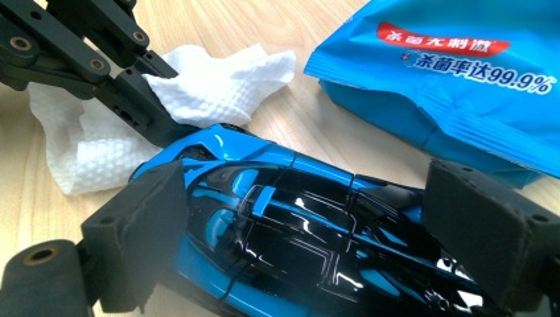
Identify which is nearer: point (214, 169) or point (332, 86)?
point (214, 169)

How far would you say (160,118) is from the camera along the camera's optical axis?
0.124 metres

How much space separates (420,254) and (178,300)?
0.285 ft

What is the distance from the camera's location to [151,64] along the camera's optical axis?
0.424 feet

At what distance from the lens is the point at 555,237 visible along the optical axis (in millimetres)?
55

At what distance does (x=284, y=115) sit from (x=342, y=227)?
90 mm

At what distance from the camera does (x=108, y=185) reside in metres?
0.132

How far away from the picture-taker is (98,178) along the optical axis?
5.06 inches

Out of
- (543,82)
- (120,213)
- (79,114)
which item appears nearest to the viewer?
(120,213)

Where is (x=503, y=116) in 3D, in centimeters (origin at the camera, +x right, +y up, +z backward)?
(8.7, 1.6, -11.0)

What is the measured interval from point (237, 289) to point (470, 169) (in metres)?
0.076

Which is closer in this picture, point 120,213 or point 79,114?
point 120,213

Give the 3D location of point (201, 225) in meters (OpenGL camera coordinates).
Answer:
(-0.027, -0.024, -0.101)

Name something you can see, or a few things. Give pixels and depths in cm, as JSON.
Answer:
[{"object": "pack", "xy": [456, 73], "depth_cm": 11.8}, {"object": "wipe", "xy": [218, 85], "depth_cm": 13.2}]

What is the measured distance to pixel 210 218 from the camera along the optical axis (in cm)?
10.1

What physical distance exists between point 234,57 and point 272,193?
4.49 inches

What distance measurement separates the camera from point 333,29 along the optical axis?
21.5 cm

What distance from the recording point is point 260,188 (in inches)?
3.88
